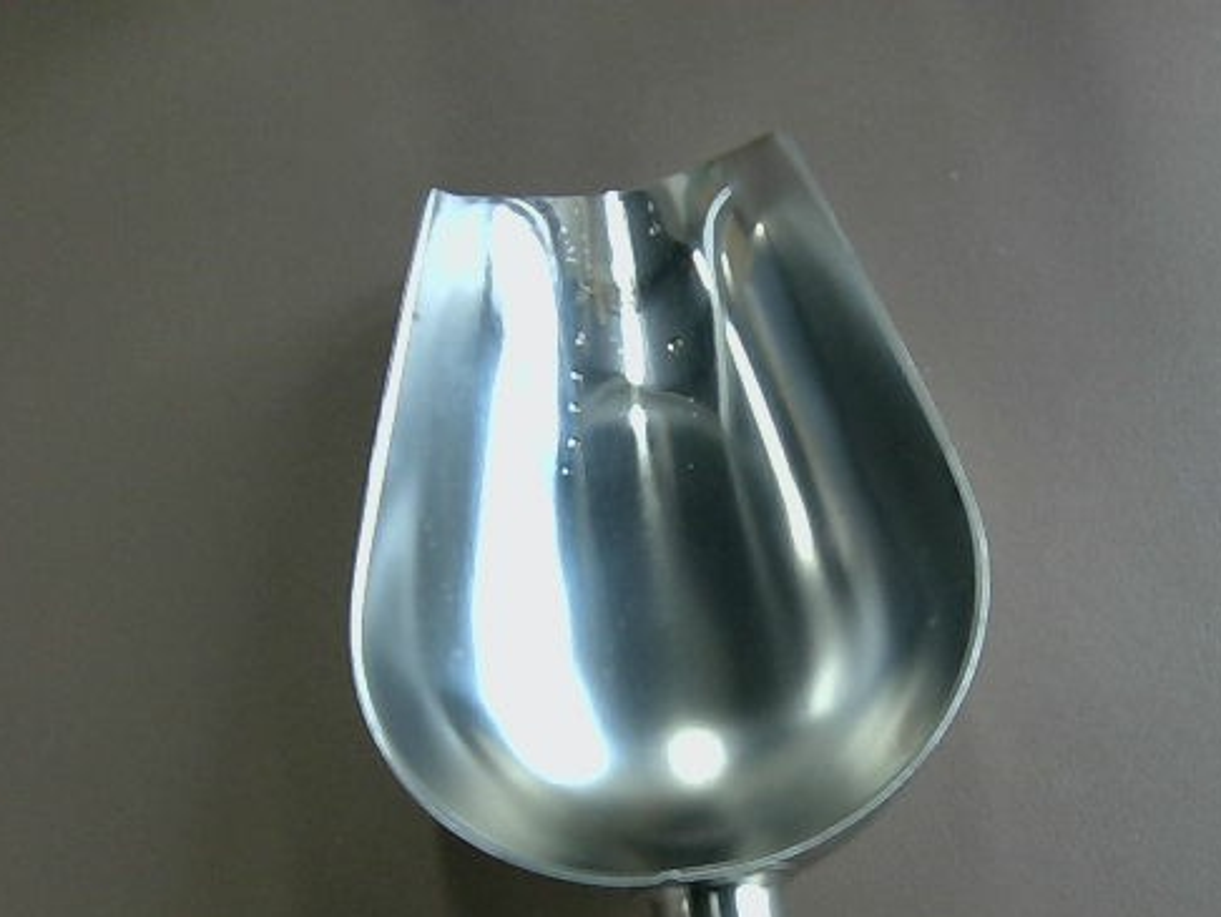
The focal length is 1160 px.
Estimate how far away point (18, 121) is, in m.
0.252
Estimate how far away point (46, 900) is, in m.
0.208
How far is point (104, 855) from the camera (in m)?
0.210
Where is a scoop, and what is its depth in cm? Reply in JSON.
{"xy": [717, 390], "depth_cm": 20.2}
